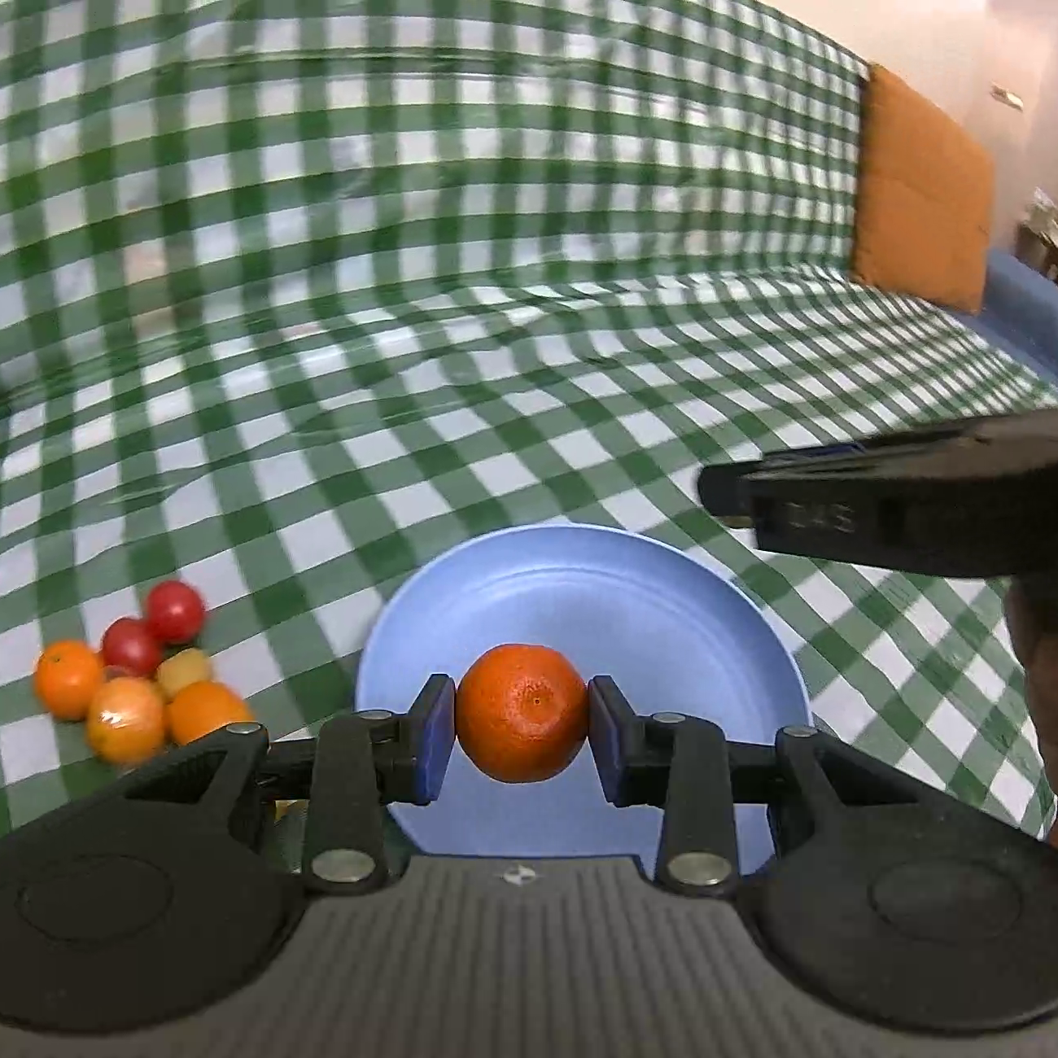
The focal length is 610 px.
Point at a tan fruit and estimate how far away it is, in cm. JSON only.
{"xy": [184, 668], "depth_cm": 24.0}
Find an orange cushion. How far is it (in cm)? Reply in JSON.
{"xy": [920, 187], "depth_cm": 79.7}
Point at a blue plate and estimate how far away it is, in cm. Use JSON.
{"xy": [582, 593], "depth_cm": 31.6}
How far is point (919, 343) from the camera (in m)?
0.74
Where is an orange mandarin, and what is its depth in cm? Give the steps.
Pixel: (522, 710)
Edge pixels: (522, 644), (522, 783)
Size in pixels = 783 - 644 = 139 px
Physical size: about 3.3 cm
Distance from the camera = focal length * physical size / size in pixels = 610 * 3.3 / 139 = 14.5 cm
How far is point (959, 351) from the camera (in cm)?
76.4
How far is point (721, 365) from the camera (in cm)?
54.0
